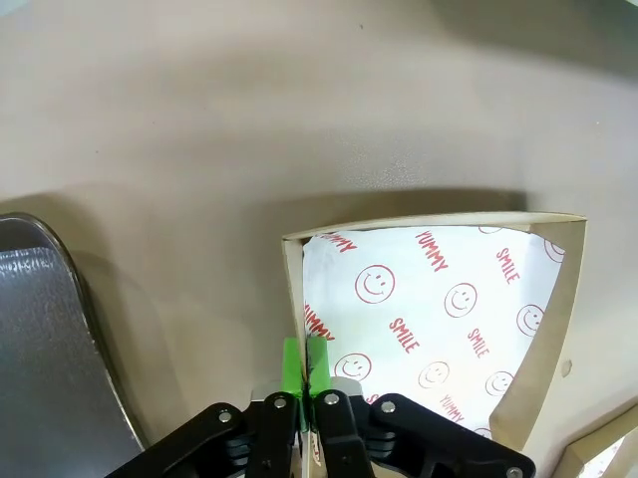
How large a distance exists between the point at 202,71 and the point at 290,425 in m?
0.132

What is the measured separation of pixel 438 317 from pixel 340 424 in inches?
3.66

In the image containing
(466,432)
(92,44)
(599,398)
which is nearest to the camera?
(466,432)

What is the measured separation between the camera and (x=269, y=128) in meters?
0.140

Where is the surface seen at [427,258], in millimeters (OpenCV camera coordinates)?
(51, 5, 154)

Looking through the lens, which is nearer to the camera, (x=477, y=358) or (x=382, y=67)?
(x=382, y=67)

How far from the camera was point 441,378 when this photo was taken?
174 millimetres

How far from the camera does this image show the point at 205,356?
164mm

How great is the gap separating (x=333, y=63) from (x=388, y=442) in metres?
0.138

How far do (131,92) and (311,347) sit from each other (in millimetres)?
128

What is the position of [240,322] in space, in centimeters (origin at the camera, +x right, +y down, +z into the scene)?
(-3.3, 3.5, 16.1)

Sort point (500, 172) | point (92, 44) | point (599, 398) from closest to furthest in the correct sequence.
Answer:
point (92, 44), point (500, 172), point (599, 398)

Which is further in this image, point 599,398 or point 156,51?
point 599,398

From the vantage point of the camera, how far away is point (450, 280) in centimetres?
15.8

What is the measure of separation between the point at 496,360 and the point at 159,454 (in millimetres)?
170

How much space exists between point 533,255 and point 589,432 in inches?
9.15

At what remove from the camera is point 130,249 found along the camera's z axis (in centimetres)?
14.7

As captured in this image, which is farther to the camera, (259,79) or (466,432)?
(259,79)

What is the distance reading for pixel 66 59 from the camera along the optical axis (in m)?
0.121

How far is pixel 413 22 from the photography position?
132 mm

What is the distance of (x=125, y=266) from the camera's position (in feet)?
0.489

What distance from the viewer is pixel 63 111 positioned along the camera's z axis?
0.127m

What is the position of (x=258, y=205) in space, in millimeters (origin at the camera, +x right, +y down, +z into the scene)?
(-22, -17, 148)
